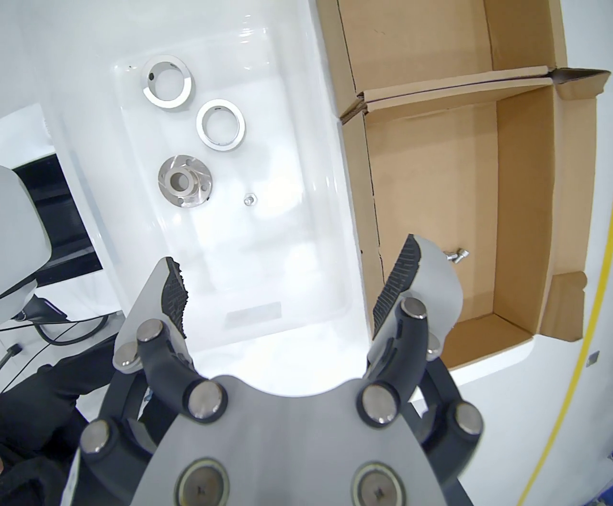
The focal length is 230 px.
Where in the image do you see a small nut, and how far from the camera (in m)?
[249,199], 0.267 m

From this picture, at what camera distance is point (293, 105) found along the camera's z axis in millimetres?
245

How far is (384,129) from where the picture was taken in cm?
25.9

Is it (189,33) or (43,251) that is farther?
(43,251)

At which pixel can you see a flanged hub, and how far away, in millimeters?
(184, 181), 240 millimeters

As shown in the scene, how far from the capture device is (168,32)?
217 mm

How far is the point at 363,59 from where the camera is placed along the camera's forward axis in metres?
0.237

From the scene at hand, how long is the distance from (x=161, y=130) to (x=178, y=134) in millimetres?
19

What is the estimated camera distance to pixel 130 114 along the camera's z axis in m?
0.235

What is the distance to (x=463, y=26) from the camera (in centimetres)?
23.7

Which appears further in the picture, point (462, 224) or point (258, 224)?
point (462, 224)

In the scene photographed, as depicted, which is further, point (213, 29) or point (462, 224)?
point (462, 224)

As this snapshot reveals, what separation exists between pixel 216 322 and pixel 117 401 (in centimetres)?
25.0

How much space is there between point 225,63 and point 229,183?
0.121 metres

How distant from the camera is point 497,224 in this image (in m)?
0.306

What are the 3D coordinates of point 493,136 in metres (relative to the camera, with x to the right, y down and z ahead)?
(0.253, -0.137, 0.275)

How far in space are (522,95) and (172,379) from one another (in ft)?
1.307

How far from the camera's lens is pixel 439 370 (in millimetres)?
78

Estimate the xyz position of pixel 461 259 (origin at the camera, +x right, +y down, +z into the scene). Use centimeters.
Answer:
(22.8, 2.2, 30.7)
